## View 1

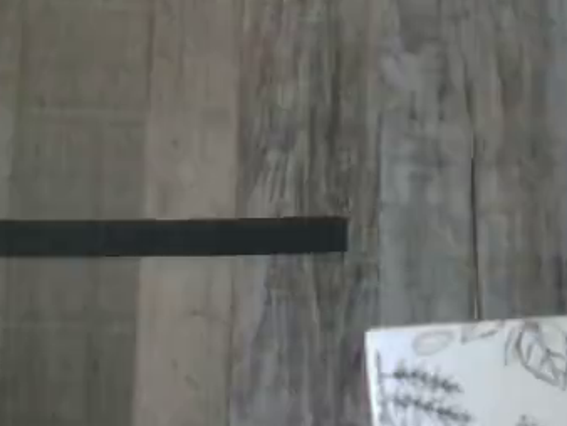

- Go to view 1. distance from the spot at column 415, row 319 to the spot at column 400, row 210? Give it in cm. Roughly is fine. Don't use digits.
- six centimetres
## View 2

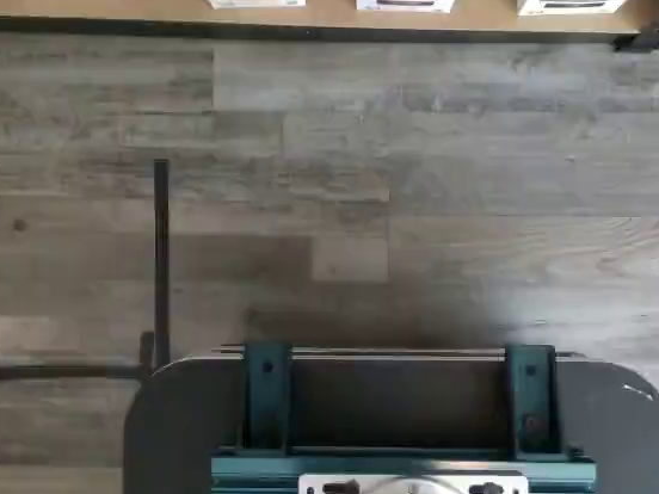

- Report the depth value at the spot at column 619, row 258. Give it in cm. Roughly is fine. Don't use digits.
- ninety-seven centimetres
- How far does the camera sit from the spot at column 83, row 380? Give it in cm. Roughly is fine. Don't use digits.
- one hundred one centimetres
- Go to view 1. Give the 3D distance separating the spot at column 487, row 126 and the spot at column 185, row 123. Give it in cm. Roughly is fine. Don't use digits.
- fifteen centimetres
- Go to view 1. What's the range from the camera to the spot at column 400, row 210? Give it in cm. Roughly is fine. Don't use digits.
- fifty centimetres
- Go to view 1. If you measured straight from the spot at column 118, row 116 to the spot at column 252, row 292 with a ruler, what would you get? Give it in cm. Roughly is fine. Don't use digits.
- eleven centimetres
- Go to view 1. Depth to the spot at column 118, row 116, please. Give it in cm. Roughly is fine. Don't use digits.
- fifty-three centimetres
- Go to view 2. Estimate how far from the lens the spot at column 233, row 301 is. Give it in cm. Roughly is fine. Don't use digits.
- one hundred centimetres
